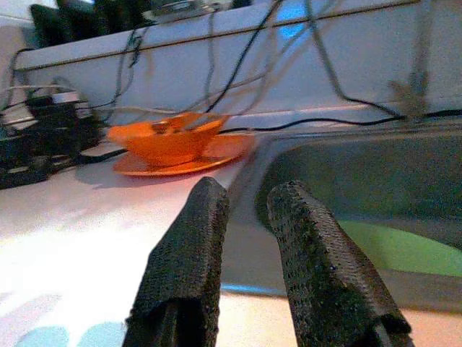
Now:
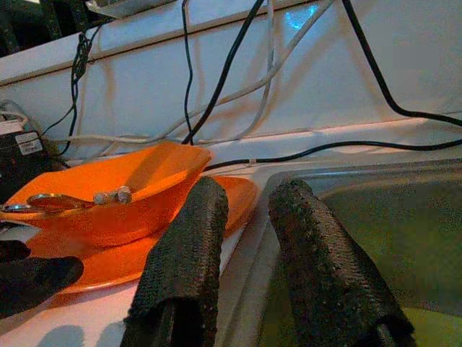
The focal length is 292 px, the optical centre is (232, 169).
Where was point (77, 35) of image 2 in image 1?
[129, 32]
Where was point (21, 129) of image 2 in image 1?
[78, 99]
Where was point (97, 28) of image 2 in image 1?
[145, 28]
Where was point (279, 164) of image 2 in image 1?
[269, 131]
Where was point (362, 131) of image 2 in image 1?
[326, 112]
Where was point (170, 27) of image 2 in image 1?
[199, 31]
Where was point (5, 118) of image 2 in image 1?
[59, 91]
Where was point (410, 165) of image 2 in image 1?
[352, 132]
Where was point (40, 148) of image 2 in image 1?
[90, 115]
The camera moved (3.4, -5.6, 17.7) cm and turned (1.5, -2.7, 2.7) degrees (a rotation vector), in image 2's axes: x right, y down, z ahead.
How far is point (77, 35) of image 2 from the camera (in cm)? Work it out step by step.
Match in image 1: (129, 32)
Lens distortion: small
Without the rotation = (129, 32) rotated by (-1.5, 2.7, -2.7) degrees = (139, 48)
Disparity in x = 139 - 77 = 62 px
Pixels from centre = 139 - 232 = -93 px
Depth = (focal length * move right - pixels from centre * move ahead) / disparity = (292 * 3.4 - (-93) * 17.7) / 62 = (992.8 - (-1646.1)) / 62 = 2638.9 / 62 = 42.6 cm
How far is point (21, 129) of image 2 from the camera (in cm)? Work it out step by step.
Match in image 1: (78, 99)
Lens distortion: small
Without the rotation = (78, 99) rotated by (-1.5, 2.7, -2.7) degrees = (93, 115)
Disparity in x = 93 - 21 = 72 px
Pixels from centre = 93 - 232 = -139 px
Depth = (focal length * move right - pixels from centre * move ahead) / disparity = (292 * 3.4 - (-139) * 17.7) / 72 = (992.8 - (-2460.3)) / 72 = 3453.1 / 72 = 48.0 cm
